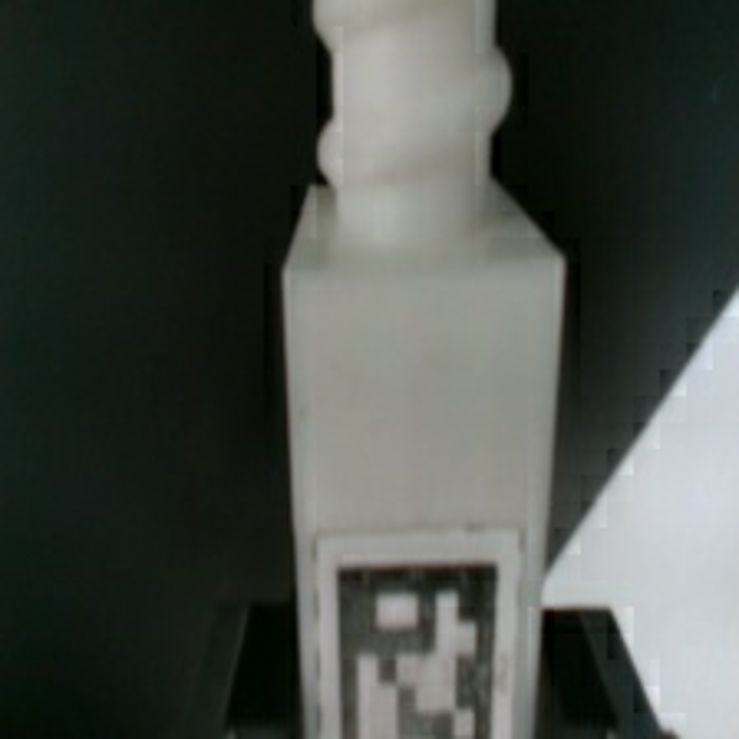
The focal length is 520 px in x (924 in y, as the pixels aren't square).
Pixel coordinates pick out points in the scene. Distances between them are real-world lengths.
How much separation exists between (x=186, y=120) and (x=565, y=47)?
0.072 meters

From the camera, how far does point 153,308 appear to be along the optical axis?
0.103 metres

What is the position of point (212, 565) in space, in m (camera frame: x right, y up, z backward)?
(-0.035, -0.024, -0.112)

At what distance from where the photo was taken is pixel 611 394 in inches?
4.35

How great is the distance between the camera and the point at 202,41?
0.095 meters

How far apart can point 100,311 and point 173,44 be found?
3.2cm

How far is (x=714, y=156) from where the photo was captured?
0.104 meters

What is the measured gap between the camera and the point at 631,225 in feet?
0.345

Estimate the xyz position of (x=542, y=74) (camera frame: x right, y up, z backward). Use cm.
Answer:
(3.2, 3.1, -9.9)

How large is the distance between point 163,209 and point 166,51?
16mm

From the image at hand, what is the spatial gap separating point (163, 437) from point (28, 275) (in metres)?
0.030

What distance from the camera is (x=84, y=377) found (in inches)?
4.08

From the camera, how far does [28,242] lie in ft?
0.323

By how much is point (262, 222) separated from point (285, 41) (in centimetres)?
1.9

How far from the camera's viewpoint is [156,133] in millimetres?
97

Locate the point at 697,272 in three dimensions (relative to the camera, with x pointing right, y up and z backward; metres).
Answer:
(0.066, 0.011, -0.108)

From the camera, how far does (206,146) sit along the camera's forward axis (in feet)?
0.323
